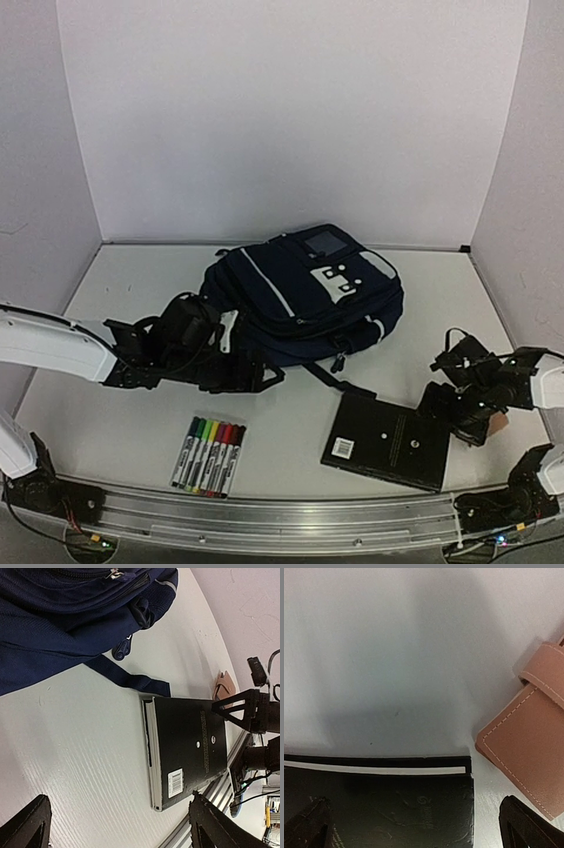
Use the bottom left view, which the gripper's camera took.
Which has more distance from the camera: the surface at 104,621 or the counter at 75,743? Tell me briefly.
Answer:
My answer is the counter at 75,743.
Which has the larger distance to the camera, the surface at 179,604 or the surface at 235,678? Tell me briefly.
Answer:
I'd go with the surface at 235,678.
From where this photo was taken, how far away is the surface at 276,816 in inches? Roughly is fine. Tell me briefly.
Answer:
The surface at 276,816 sits about 87 in away.
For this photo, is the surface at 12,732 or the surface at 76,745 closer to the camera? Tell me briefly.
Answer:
The surface at 12,732 is nearer.
